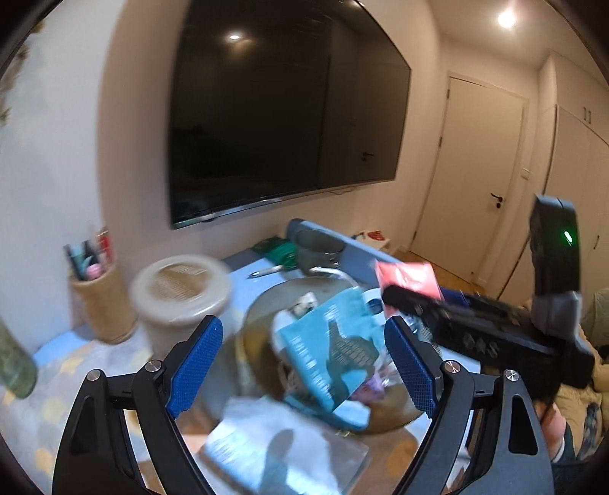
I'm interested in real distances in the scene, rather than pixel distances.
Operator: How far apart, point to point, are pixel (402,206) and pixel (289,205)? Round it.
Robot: Close to 128 centimetres.
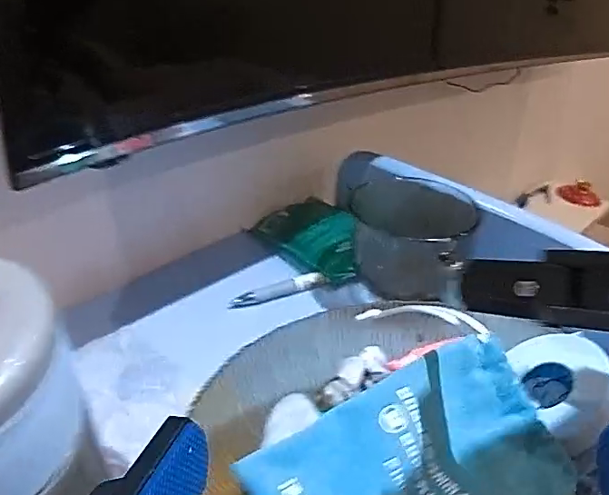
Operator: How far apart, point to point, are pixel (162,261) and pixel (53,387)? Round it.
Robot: Close to 40 centimetres.
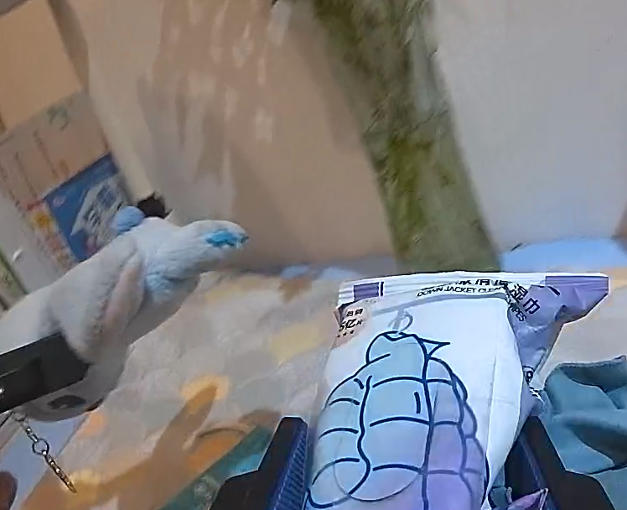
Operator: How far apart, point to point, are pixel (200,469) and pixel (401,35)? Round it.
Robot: Close to 35 centimetres.
